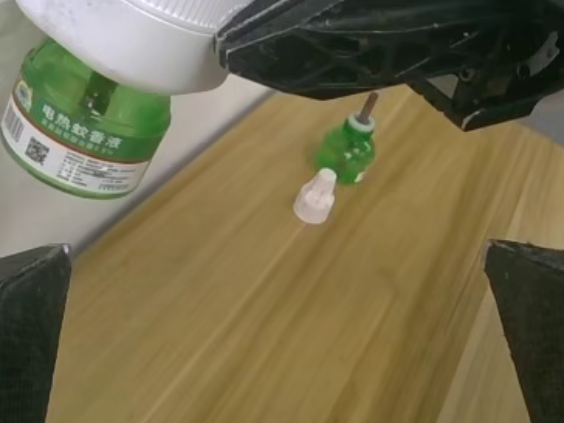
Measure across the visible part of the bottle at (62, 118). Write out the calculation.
Actual size ≈ 4.1 cm
Opposite edges: (11, 93), (149, 161)
Size in the image = √((149 - 11)² + (161 - 93)²) = 154 px
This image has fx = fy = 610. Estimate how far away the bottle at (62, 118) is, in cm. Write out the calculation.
Distance = focal length · actual size / size in the image = 610 · 4.1 / 154 = 16.2 cm
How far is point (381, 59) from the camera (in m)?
0.142
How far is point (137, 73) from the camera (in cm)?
14.3
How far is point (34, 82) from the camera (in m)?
0.157
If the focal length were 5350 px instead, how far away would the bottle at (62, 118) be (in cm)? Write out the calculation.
Distance = focal length · actual size / size in the image = 5350 · 4.1 / 154 = 142.4 cm
